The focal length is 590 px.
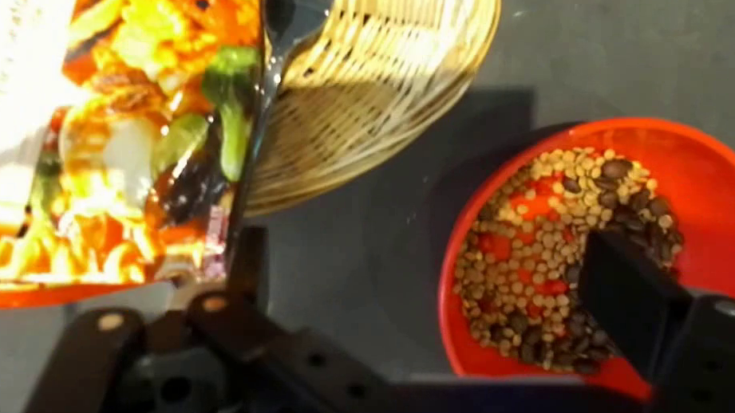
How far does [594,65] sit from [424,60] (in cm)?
11.1

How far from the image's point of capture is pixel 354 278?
278mm

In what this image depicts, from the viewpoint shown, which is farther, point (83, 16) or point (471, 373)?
point (471, 373)

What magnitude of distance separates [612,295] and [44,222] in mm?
155

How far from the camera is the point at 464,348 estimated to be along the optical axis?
26.1 cm

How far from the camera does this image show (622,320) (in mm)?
147

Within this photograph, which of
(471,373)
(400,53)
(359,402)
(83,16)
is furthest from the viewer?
(471,373)

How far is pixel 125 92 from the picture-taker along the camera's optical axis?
172 mm

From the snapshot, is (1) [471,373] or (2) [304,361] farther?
(1) [471,373]

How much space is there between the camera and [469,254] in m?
0.274

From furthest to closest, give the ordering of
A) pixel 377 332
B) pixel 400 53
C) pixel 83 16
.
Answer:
pixel 377 332 → pixel 400 53 → pixel 83 16

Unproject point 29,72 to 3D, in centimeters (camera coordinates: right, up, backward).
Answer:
(-10.1, 4.0, -16.7)

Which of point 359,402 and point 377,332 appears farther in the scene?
point 377,332

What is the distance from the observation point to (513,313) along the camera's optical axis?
0.285 metres

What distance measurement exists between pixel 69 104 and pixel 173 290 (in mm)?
122

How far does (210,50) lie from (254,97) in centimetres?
2.0

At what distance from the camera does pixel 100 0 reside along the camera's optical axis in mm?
173

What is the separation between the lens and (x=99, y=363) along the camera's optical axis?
94 millimetres

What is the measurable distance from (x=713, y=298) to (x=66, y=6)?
0.186 metres

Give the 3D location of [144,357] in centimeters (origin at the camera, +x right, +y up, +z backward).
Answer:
(-4.0, -2.7, -10.3)

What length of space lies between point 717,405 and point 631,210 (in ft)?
0.664

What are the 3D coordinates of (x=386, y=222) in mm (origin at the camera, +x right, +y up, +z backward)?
(8, -7, -273)

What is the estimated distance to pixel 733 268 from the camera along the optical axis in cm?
26.7
